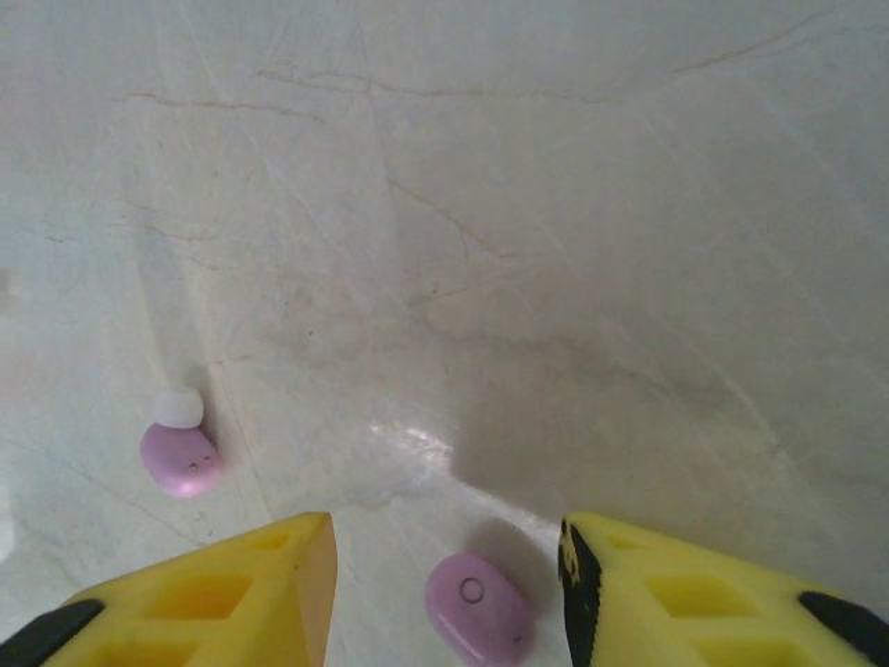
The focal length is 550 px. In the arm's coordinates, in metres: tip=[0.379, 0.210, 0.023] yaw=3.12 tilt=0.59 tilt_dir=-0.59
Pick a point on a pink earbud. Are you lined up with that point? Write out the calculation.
Pink earbud: pixel (479, 609)
Spot straight below the gripper: (478, 511)
Gap right in the picture ≈ 0.004 m
Gap up in the picture ≈ -0.014 m
Picture right, in the arm's axes = (cos(yaw), sin(yaw)) = (cos(3.12), sin(3.12)) = (-1.000, 0.022)
Picture up, in the arm's axes = (-sin(yaw), cos(yaw)) = (-0.022, -1.000)
Move = gap right × picture right + gap up × picture up = 0.004 × (-1.000, 0.022) + (-0.014) × (-0.022, -1.000) = (-0.004, 0.014) m
New position = tip + move = (0.379, 0.210) + (-0.004, 0.014) = (0.375, 0.224) m
Length of the move = √((-0.004)² + 0.014²) = 0.015 m
Lined up (within 0.02 m)? 0.015 < 0.02, so yes
